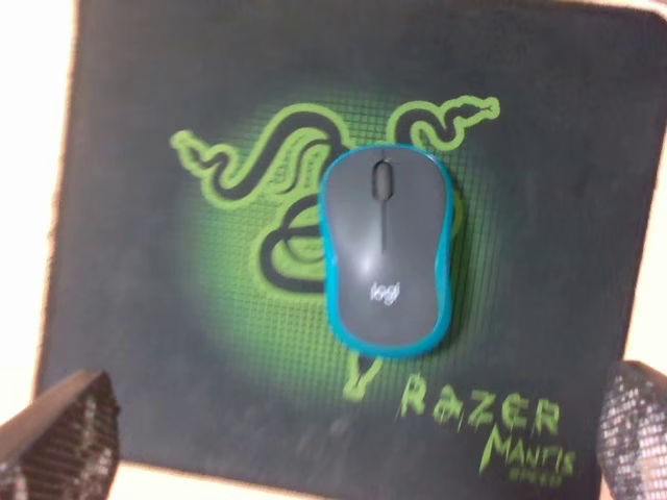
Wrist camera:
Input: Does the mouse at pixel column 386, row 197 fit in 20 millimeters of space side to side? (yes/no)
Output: no
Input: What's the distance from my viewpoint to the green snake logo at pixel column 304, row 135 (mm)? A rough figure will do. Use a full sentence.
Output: The green snake logo at pixel column 304, row 135 appears at a camera distance of 306 millimeters.
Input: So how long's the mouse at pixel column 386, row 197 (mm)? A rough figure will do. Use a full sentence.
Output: In the real world, the longest dimension of the mouse at pixel column 386, row 197 is about 93 millimeters.
